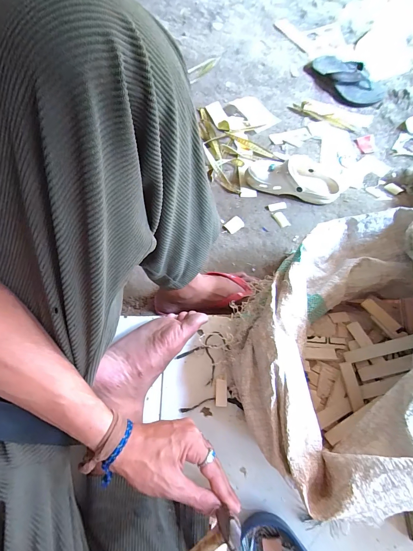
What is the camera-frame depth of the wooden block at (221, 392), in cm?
45.4
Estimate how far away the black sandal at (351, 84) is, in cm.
92.2
